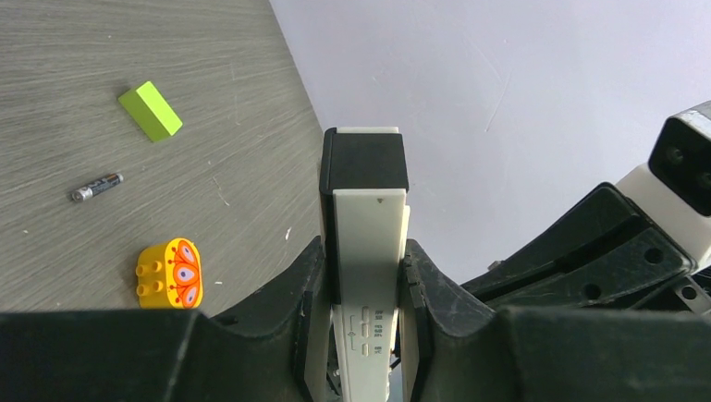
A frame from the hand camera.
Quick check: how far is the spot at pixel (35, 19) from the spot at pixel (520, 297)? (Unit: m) 0.402m
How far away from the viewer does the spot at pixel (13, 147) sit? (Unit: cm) 27.9cm
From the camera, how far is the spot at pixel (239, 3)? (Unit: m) 0.635m
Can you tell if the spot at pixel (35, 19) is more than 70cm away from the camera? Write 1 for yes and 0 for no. 0
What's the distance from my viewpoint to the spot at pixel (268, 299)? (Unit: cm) 8.6cm
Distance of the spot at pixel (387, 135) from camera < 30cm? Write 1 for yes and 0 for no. 1
